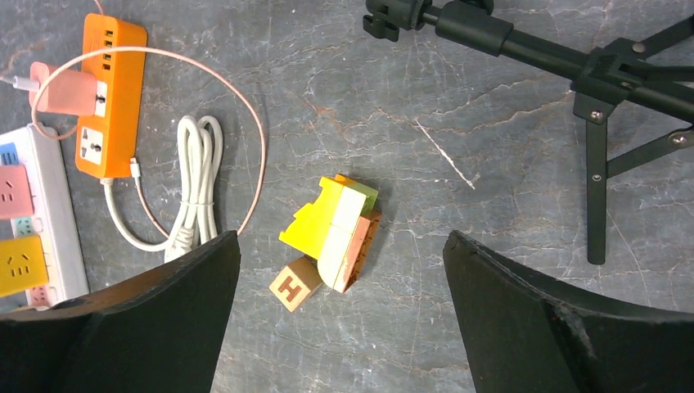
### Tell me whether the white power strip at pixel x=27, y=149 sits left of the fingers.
Yes.

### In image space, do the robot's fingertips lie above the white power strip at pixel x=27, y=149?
No.

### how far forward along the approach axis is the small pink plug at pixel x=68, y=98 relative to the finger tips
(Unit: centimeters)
~19.8 cm.

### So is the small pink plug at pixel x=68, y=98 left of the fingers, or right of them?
Left.

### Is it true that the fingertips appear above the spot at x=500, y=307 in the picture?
Yes.

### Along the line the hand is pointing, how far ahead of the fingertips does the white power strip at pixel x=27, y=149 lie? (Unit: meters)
~0.216 m.

